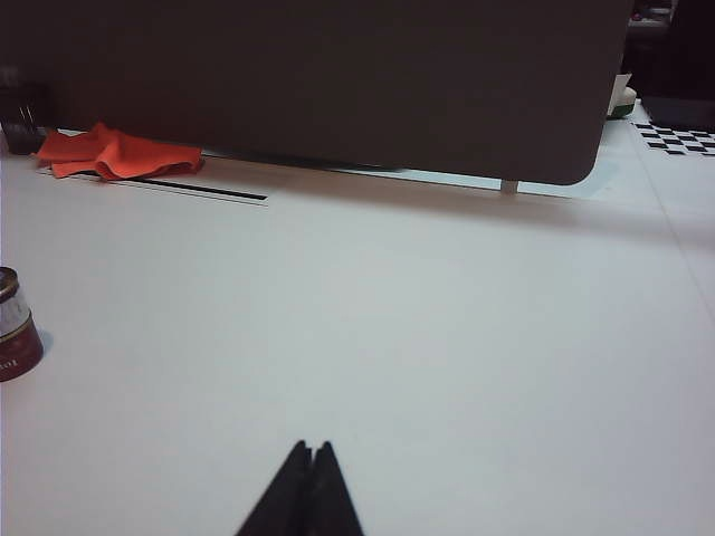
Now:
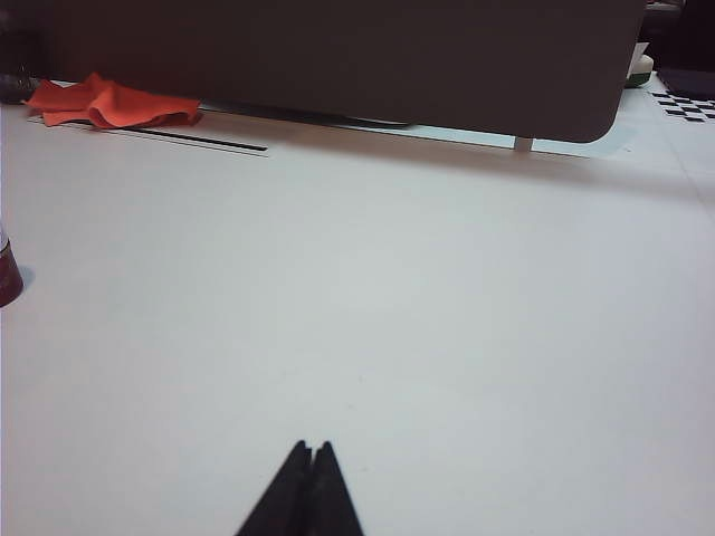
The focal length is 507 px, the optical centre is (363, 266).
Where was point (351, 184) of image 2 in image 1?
[346, 233]
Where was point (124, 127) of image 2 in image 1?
[130, 178]
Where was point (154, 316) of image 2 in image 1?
[165, 378]
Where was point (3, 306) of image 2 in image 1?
[24, 373]
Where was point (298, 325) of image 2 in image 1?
[299, 384]
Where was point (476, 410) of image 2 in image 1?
[462, 467]
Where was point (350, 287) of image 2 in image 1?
[346, 343]
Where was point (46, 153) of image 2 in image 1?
[56, 208]
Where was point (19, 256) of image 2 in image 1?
[38, 322]
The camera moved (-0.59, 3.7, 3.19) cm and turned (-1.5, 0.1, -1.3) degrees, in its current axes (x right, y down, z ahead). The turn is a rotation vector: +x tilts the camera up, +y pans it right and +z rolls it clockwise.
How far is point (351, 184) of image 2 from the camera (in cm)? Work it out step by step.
Match in image 1: (346, 233)
Lens distortion: small
With the camera's turn undone = (346, 233) rotated by (1.5, -0.1, 1.3) degrees = (346, 219)
Shift in y = 219 − 184 = 35 px
Pixels from centre = 219 − 266 = -47 px
Depth = (focal length × move down − pixels from centre × move ahead) ÷ shift = (507 × 3.7 − (-47) × 3.19) ÷ 35 = (1875.9 − (-149.93)) ÷ 35 = 2025.83 ÷ 35 = 57.9 cm
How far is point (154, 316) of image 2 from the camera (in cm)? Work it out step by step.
Match in image 1: (165, 378)
Lens distortion: small
With the camera's turn undone = (165, 378) rotated by (1.5, -0.1, 1.3) degrees = (163, 360)
Shift in y = 360 − 316 = 44 px
Pixels from centre = 360 − 266 = 94 px
Depth = (focal length × move down − pixels from centre × move ahead) ÷ shift = (507 × 3.7 − 94 × 3.19) ÷ 44 = (1875.9 − 299.86) ÷ 44 = 1576.04 ÷ 44 = 35.8 cm
